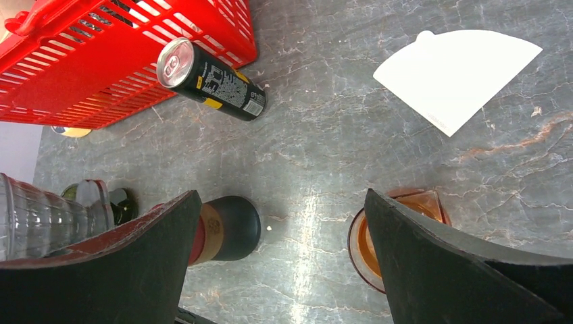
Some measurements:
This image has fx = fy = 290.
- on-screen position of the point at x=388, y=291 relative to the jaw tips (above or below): below
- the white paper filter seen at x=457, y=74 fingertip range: 11.0 inches
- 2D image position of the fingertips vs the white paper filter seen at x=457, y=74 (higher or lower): lower
